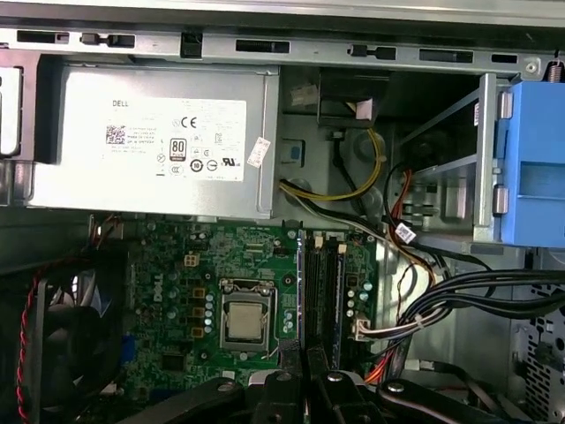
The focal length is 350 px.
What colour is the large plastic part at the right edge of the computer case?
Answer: Light blue
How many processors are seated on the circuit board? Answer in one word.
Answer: One
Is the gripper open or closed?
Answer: The gripper looks closed.
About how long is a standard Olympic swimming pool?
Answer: 50 metres
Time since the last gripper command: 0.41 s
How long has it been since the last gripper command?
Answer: 0.41 s
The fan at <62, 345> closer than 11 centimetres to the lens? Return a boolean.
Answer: False
